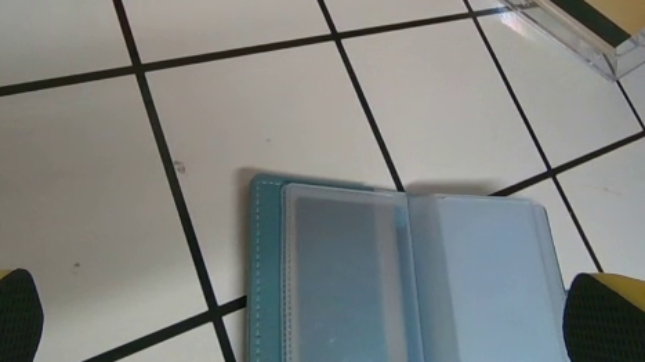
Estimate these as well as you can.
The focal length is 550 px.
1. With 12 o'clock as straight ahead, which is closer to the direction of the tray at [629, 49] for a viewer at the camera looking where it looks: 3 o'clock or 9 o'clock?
3 o'clock
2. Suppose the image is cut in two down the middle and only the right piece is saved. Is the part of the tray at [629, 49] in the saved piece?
yes
